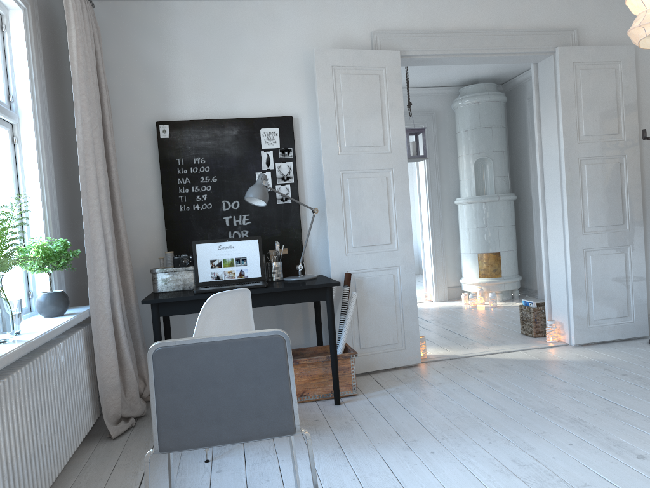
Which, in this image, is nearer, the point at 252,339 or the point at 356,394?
the point at 252,339

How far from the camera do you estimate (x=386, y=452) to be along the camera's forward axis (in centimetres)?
270

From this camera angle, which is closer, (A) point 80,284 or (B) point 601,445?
(B) point 601,445

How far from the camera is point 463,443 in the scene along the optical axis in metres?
2.72

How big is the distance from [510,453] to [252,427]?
1393 millimetres

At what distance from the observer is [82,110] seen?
121 inches

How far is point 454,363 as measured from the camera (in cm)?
426

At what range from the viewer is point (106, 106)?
11.7 ft

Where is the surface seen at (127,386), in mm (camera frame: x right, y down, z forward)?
(-1166, 782, 3331)

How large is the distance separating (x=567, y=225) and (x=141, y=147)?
10.7 ft

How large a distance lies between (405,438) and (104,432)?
1.76m

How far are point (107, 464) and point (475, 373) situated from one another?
2428mm

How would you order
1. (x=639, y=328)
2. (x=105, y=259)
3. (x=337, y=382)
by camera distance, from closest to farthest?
(x=105, y=259), (x=337, y=382), (x=639, y=328)

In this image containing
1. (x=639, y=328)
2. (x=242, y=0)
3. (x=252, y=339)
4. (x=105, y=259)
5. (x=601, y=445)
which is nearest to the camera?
(x=252, y=339)

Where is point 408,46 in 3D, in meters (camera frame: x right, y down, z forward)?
(0.62, -1.55, 4.19)

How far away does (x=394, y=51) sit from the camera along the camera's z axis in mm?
4126

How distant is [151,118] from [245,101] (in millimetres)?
670

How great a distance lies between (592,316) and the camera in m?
4.48

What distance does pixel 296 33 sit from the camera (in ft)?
13.4

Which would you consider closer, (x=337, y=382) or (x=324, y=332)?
(x=337, y=382)

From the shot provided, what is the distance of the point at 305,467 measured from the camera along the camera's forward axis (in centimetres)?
259

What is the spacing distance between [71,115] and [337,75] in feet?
6.00

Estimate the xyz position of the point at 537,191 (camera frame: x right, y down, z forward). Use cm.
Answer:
(262, -77, 693)
